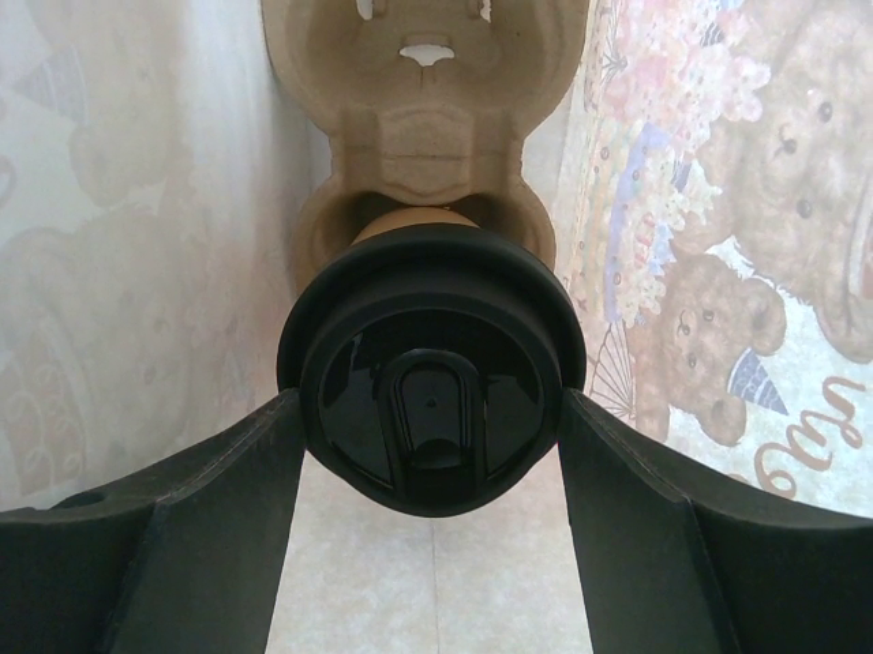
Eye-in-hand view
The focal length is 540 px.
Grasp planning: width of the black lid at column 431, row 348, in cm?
Roughly 7.6 centimeters.
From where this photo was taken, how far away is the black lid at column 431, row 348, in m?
Roughly 0.132 meters.
